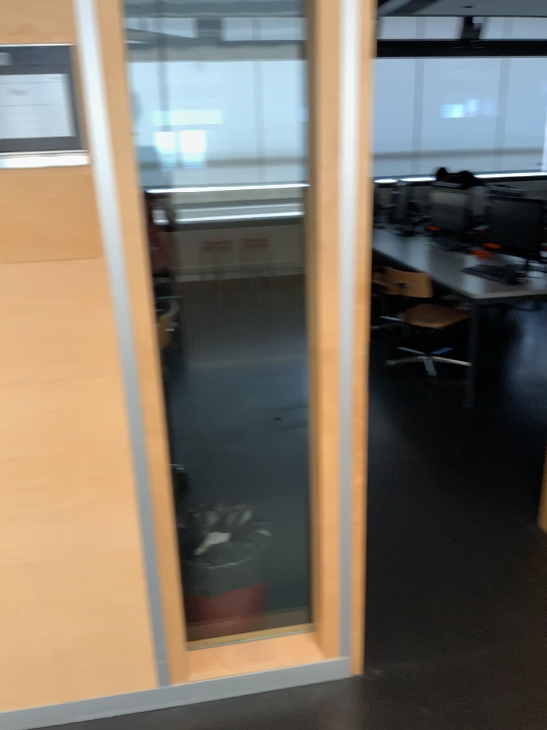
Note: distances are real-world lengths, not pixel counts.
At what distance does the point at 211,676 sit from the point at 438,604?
87 centimetres

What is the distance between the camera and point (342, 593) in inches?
88.3

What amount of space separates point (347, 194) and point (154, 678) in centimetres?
148

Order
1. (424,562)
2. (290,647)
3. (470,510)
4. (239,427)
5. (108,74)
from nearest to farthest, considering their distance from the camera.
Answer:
(108,74) < (290,647) < (424,562) < (470,510) < (239,427)

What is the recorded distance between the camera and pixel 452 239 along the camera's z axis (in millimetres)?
4488

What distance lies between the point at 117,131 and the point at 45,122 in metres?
0.15

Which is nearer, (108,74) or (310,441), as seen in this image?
(108,74)

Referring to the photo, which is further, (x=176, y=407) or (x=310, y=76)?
(x=176, y=407)

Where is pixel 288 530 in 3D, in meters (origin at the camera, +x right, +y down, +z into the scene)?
(0.07, 0.74, 2.62)

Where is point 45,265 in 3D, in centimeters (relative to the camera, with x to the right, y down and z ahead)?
(-51, -21, 139)

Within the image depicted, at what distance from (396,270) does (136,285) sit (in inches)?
120

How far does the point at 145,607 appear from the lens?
1723 millimetres

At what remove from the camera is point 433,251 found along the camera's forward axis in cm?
439

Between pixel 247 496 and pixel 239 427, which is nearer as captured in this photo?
pixel 247 496

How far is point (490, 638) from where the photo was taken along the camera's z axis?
2047mm

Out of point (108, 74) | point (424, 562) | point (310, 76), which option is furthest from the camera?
point (424, 562)

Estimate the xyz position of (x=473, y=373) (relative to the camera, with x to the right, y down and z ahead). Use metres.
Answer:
(1.37, 0.11, 4.18)

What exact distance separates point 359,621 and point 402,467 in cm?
113

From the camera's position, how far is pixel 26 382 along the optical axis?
146 centimetres

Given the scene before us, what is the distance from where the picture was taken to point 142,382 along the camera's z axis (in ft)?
5.06

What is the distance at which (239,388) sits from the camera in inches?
164

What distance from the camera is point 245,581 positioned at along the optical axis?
2.23m

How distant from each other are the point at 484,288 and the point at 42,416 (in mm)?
3113
